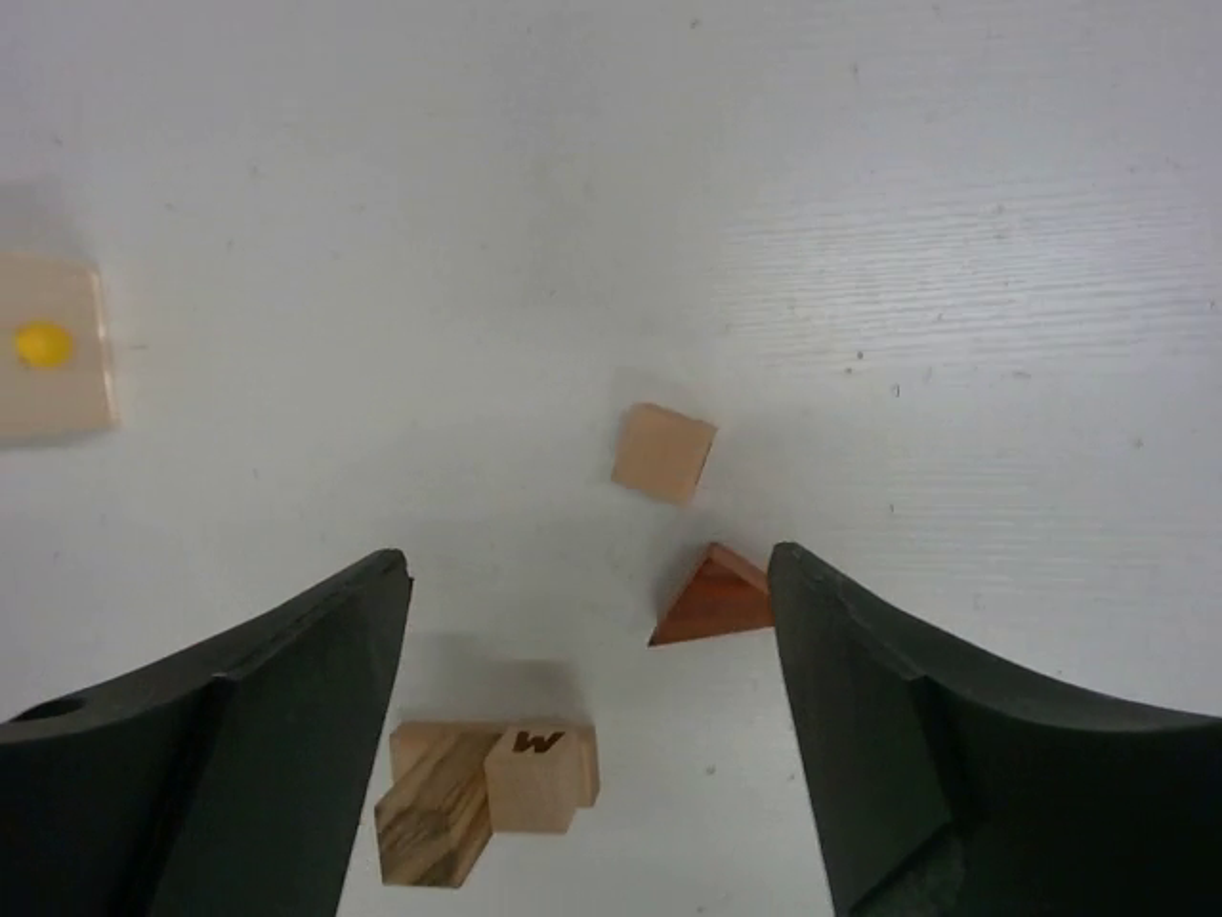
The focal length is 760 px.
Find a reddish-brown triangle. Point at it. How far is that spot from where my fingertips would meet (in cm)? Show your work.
Where the fingertips would meet: at (588, 561), depth ≈ 14.9 cm
Reddish-brown triangle: at (722, 600), depth ≈ 27.0 cm
Ahead = object depth - fingertip depth = 27.0 - 14.9 = 12.1 cm
Right of the fingertips ≈ 4.4 cm
Down from the fingertips ≈ 3.0 cm
Straight-line distance = sqrt(ahead^2 + right^2 + down^2) = sqrt(12.1^2 + 4.4^2 + 3.0^2) = 13.2 cm
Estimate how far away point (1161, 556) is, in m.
0.268
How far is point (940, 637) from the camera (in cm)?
9.5
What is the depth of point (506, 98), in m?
0.294
